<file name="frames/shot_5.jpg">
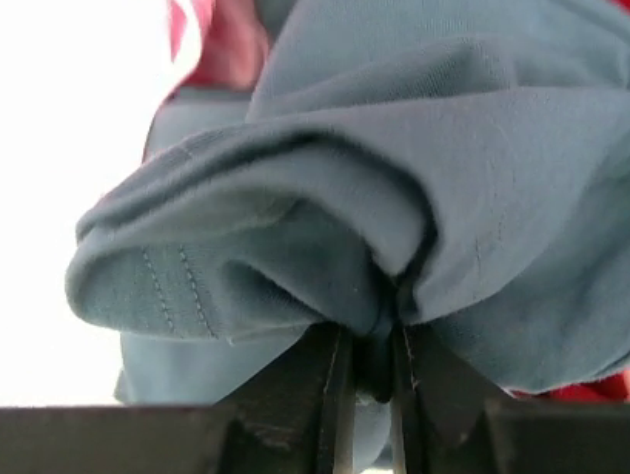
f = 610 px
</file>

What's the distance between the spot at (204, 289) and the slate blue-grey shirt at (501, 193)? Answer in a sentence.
Going straight from the spot at (204, 289) to the slate blue-grey shirt at (501, 193) covers 5.7 cm.

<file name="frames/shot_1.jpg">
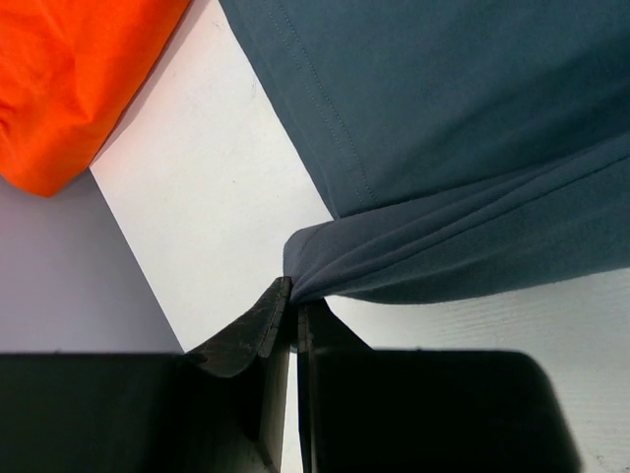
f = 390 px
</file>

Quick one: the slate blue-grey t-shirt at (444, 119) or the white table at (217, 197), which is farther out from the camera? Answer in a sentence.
Between the white table at (217, 197) and the slate blue-grey t-shirt at (444, 119), the one lying at greater depth is the white table.

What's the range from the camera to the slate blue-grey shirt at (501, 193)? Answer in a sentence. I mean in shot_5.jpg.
The range from the camera to the slate blue-grey shirt at (501, 193) is 10.7 cm.

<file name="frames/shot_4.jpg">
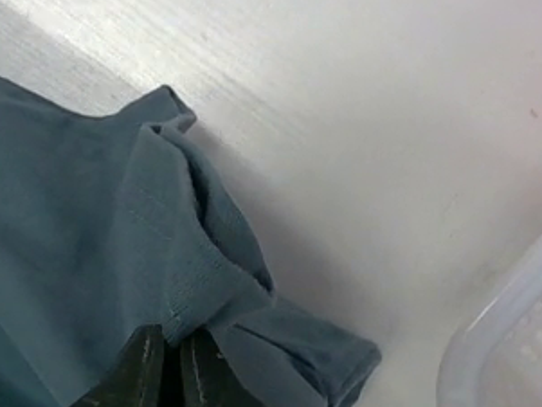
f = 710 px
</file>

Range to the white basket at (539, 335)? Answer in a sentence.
The white basket at (539, 335) is at a depth of 34.6 cm.

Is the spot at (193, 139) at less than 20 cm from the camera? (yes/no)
no

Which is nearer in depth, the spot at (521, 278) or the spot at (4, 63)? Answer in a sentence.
Of the spot at (521, 278) and the spot at (4, 63), the camera is closer to the spot at (521, 278).

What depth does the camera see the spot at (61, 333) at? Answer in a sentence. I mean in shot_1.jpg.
The camera is separated from the spot at (61, 333) by 31.8 cm.

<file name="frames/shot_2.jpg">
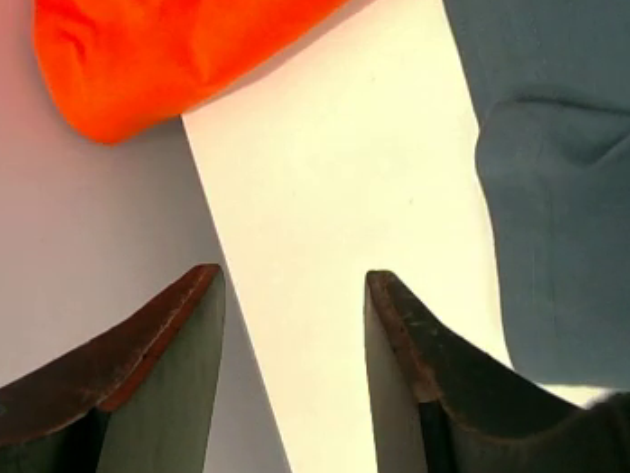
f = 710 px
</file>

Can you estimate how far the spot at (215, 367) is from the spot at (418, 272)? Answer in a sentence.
The spot at (418, 272) and the spot at (215, 367) are 16.1 cm apart.

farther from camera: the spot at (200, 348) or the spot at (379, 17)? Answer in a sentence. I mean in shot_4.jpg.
Of the pair the spot at (200, 348) and the spot at (379, 17), the one farther out is the spot at (379, 17).

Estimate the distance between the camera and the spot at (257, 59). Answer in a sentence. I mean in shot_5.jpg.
Relative to the camera, the spot at (257, 59) sits at a depth of 23.1 cm.

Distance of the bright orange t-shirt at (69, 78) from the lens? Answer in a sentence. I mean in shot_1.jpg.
The distance between the lens and the bright orange t-shirt at (69, 78) is 24.3 cm.

